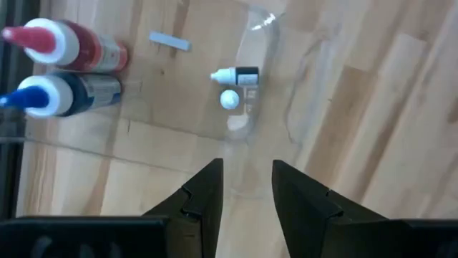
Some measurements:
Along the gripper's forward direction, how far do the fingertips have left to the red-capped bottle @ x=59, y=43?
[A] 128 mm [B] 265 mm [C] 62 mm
C
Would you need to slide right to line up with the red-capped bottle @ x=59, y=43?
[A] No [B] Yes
A
